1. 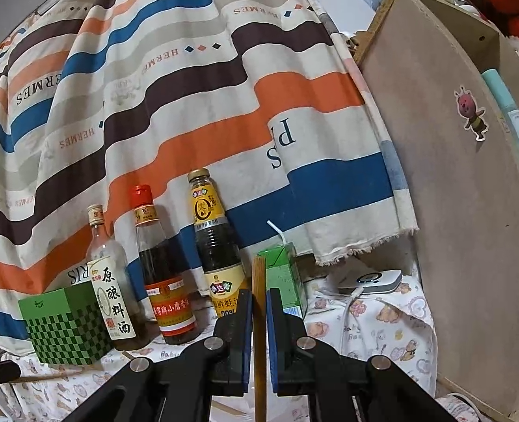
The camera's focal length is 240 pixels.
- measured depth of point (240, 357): 0.07 m.
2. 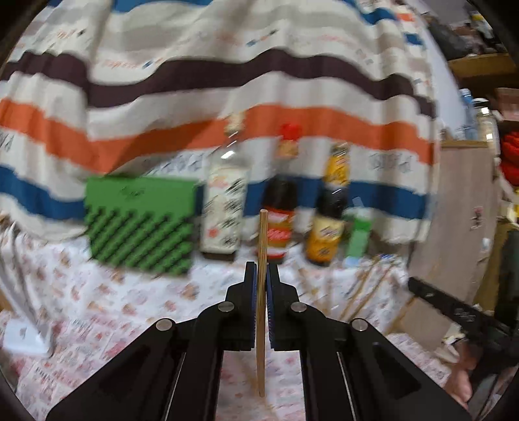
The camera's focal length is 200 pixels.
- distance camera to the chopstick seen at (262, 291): 0.11 m.
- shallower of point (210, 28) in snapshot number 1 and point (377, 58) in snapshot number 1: Point (377, 58) in snapshot number 1.
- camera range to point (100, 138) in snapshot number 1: 0.43 m.
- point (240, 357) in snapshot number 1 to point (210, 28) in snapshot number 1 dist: 0.56 m.
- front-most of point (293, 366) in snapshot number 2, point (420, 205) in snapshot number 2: Point (293, 366) in snapshot number 2.
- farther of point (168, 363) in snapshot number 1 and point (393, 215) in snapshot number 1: Point (393, 215) in snapshot number 1.
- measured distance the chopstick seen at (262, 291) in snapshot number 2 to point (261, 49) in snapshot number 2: 0.43 m.
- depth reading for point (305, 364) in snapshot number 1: 0.07 m.
